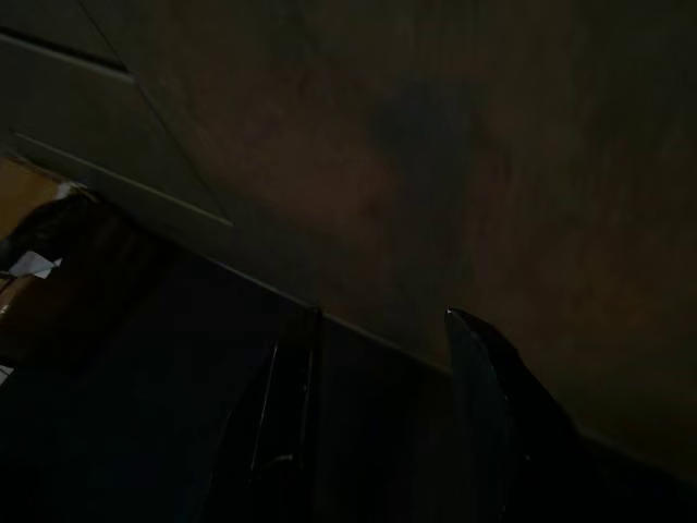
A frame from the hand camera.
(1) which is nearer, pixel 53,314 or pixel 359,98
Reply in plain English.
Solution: I'd say pixel 359,98.
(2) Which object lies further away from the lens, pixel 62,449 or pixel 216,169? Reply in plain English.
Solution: Pixel 62,449, it's more distant.
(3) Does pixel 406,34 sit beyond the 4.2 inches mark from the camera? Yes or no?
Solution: Yes.
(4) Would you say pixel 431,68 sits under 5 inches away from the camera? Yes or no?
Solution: No.
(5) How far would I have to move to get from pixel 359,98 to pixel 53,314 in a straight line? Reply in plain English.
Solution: That's roughly 32.9 inches.
